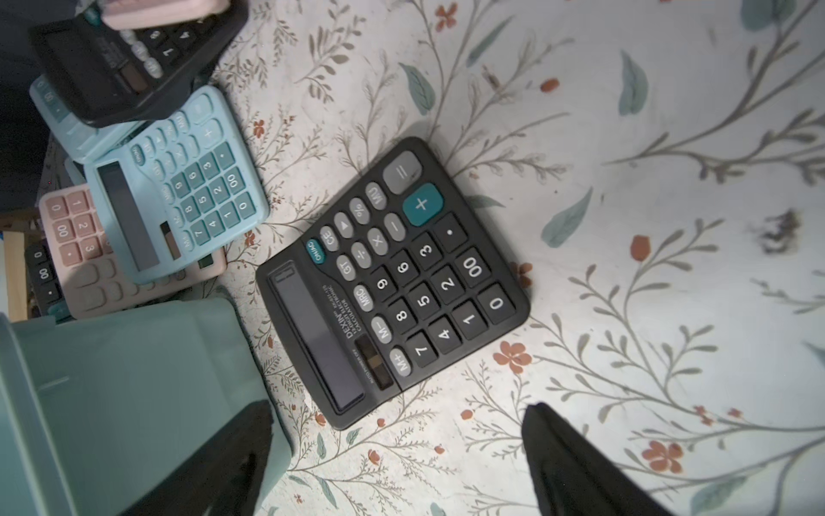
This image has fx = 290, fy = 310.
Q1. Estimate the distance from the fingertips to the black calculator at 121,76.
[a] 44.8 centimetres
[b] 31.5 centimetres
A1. [b] 31.5 centimetres

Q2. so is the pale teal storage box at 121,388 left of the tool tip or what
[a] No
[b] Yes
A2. [b] Yes

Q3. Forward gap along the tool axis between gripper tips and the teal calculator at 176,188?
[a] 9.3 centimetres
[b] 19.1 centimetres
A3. [b] 19.1 centimetres

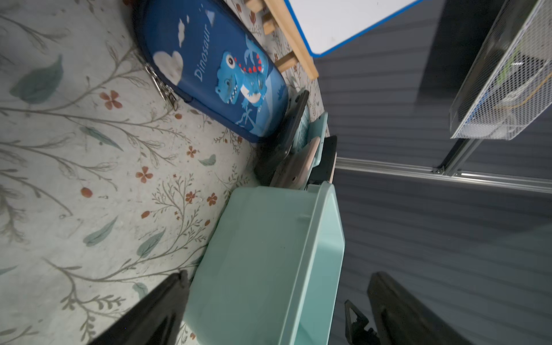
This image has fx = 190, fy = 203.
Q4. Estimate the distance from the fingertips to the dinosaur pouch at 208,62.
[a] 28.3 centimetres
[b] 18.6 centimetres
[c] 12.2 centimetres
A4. [b] 18.6 centimetres

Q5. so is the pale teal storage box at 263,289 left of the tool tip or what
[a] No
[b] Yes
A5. [b] Yes

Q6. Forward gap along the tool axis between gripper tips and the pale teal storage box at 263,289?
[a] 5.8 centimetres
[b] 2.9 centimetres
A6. [a] 5.8 centimetres

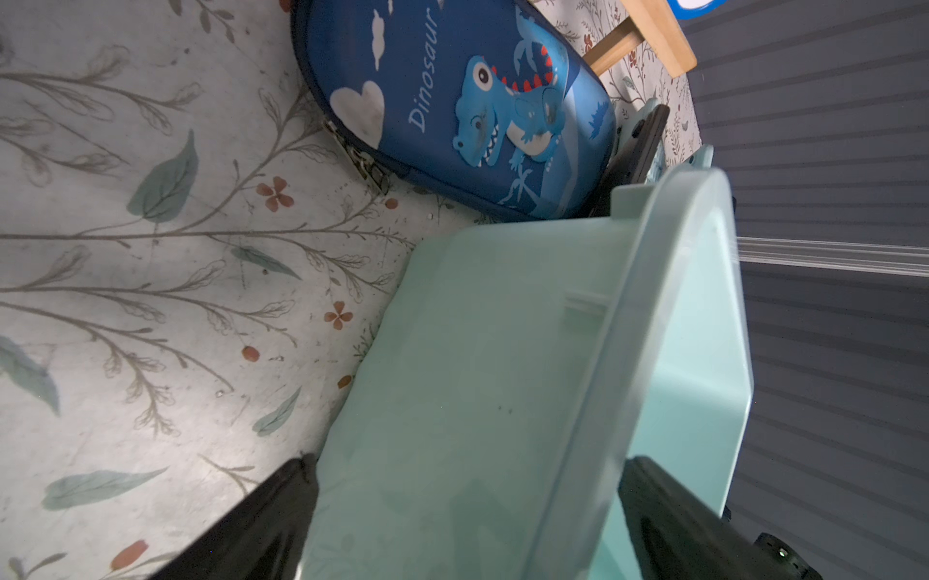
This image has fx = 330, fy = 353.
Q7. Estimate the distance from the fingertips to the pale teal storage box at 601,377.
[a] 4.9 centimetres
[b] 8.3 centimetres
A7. [a] 4.9 centimetres

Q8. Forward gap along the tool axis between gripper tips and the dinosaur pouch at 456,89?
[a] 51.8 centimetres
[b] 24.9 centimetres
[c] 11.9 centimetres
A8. [c] 11.9 centimetres

